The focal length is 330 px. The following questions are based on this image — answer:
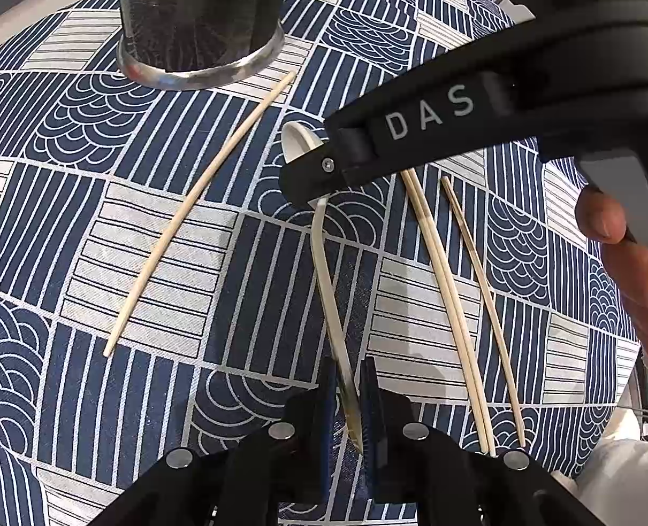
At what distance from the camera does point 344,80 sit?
0.201m

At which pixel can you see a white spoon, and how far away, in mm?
[325, 270], 159 mm

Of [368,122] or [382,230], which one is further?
[382,230]

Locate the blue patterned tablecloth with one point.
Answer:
[25, 206]

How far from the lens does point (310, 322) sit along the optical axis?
0.154m

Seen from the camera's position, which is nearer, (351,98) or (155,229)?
(155,229)

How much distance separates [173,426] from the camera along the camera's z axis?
0.122 m

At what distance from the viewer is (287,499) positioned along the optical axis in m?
0.066

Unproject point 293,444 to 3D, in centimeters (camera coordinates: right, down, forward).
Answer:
(-0.8, 4.5, 7.4)

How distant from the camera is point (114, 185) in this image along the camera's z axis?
14.0 cm

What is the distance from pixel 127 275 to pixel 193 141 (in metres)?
0.077

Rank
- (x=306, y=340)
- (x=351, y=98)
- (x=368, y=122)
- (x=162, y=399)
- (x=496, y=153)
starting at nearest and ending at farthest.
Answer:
(x=368, y=122) → (x=162, y=399) → (x=306, y=340) → (x=351, y=98) → (x=496, y=153)

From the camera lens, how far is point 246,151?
16.6 centimetres

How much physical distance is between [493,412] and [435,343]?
66mm

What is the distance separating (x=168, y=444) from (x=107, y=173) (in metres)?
0.135

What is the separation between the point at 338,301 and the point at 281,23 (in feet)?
0.672

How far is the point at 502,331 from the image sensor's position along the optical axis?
189 millimetres

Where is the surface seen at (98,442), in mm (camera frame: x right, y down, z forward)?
(-106, 79, 108)

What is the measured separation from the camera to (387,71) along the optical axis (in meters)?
0.216
